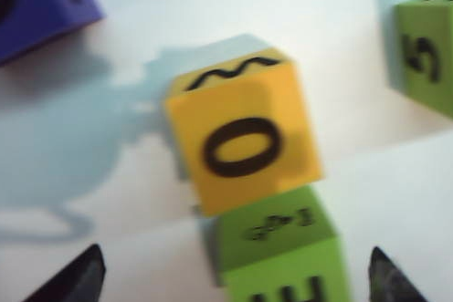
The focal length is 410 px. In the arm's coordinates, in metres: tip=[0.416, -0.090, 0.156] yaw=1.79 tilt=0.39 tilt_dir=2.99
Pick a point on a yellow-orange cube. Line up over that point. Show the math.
Yellow-orange cube: at (244, 137)
Spot straight below the gripper: (226, 170)
Gap right in the image ≈ 0.006 m
Gap up in the image ≈ 0.013 m
Image right, in the arm's axes = (cos(yaw), sin(yaw)) = (cos(1.79), sin(1.79)) = (-0.217, 0.976)
Image up, in the arm's axes = (-sin(yaw), cos(yaw)) = (-0.976, -0.217)
Move = gap right * image right + gap up * image up = 0.006 * (-0.217, 0.976) + 0.013 * (-0.976, -0.217) = (-0.014, 0.003) m
New position = tip + move = (0.416, -0.090) + (-0.014, 0.003) = (0.402, -0.087) m
Length of the move = sqrt((-0.014)^2 + 0.003^2) = 0.014 m
Lined up before the move (within 0.02 m)? 0.014 < 0.02, so yes
